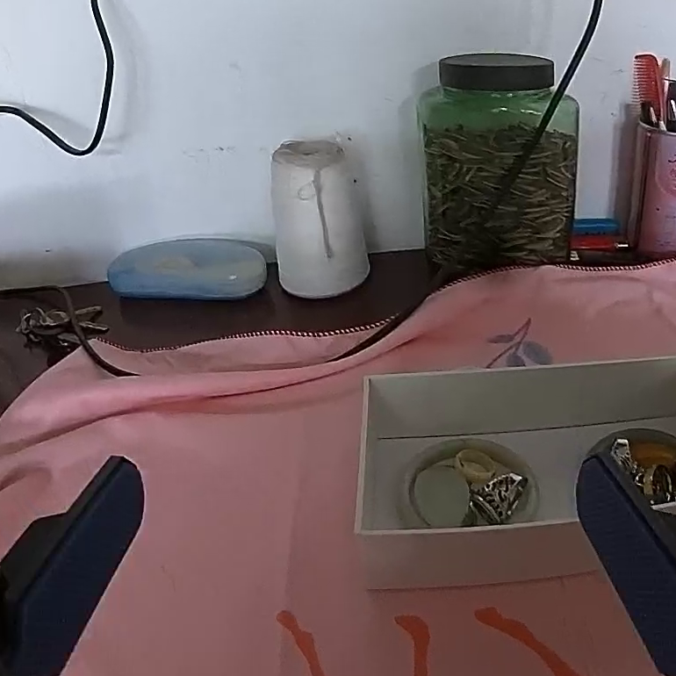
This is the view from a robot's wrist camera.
Operator: If the photo is revealed on screen with an upward wipe, which of the white spool at 322,255 or the green jar at 478,121 shows up first?
Robot: the white spool
Operator: Which side of the white spool at 322,255 needs a block so the green jar at 478,121 can't slide sideways into it, left or right, from the camera's view?
Robot: right
Operator: In a copy of this image mirrored left-to-right, is the green jar at 478,121 to the right or left of the white spool at 322,255?
Robot: left
Operator: In top-left-origin pixel coordinates, would checking whether the y of the white spool at 322,255 exceeds the y of the green jar at 478,121 return true?
Robot: yes
